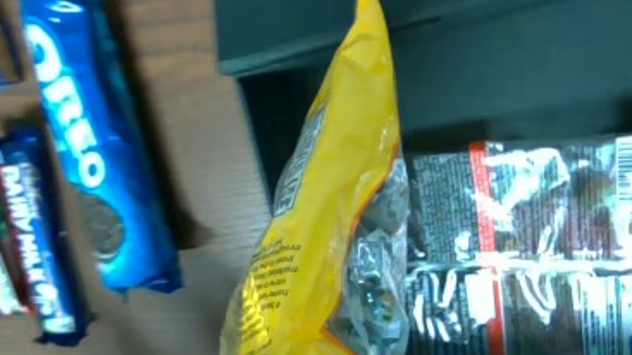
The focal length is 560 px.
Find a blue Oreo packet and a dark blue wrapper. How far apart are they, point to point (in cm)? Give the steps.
Blue Oreo packet: at (71, 42), depth: about 26.8 cm
Dark blue wrapper: at (21, 161), depth: about 32.3 cm
Difference in the image plane: about 7.2 cm
Depth difference = 32.3 - 26.8 = 5.5 cm
Total distance = sqrt(difference in the image plane^2 + depth difference^2) = sqrt(7.2^2 + 5.5^2) = 9.1 cm
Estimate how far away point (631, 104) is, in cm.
23.8
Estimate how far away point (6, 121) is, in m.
0.340
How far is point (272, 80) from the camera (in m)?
0.241
